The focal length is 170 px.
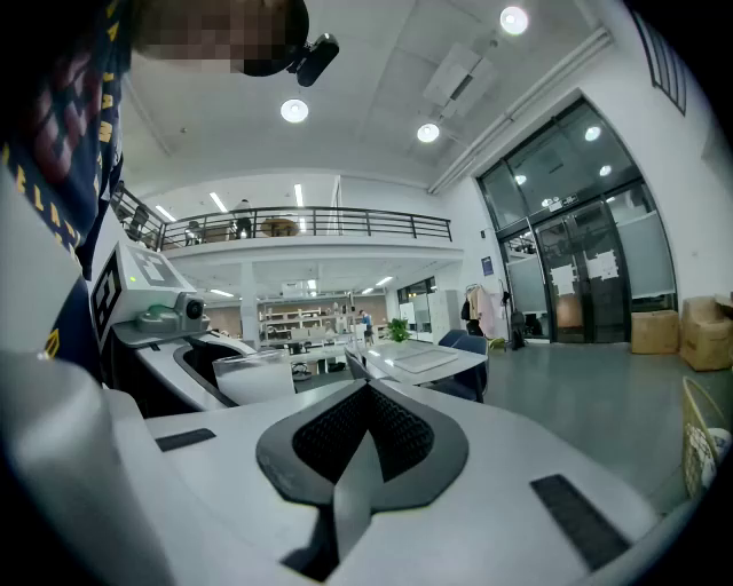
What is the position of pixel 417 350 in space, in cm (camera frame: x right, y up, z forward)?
(44.4, -49.8, 146.7)

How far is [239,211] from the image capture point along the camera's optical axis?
3.200 metres

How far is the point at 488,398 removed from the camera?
1.612 meters

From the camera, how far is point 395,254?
156.40 inches

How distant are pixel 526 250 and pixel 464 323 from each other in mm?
2511

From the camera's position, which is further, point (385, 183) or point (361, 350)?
point (385, 183)

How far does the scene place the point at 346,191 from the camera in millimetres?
4200

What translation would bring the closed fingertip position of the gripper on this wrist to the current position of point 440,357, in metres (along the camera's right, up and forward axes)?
(0.487, -0.361, 0.949)

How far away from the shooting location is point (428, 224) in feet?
15.352

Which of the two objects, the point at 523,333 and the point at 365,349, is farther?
the point at 523,333

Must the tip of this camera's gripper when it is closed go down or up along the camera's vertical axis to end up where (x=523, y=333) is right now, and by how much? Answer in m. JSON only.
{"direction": "down", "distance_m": 0.797}

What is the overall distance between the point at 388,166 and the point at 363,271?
326.8cm

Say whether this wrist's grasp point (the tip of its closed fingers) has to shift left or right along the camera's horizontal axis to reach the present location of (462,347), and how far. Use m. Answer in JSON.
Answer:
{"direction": "right", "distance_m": 0.798}

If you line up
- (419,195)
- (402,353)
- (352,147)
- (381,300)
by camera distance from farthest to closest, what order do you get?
1. (381,300)
2. (419,195)
3. (352,147)
4. (402,353)

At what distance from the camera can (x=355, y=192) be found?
13.996 feet

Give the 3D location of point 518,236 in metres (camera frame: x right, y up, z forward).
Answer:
(3.488, 1.360, 3.143)

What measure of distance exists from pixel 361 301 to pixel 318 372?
4.573 meters

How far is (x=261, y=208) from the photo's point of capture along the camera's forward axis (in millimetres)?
3352

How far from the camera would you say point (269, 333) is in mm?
3500

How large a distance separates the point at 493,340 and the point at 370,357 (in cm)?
338.8

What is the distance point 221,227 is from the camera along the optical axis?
313.9cm

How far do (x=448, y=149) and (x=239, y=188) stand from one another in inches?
253.54

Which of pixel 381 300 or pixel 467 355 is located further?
pixel 381 300

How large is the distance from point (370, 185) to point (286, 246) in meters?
2.958

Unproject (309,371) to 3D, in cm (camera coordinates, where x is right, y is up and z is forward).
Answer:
(-122.1, -162.1, 338.7)

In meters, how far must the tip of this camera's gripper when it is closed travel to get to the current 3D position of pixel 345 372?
3.634

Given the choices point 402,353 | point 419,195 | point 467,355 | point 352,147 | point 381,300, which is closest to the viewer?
point 467,355
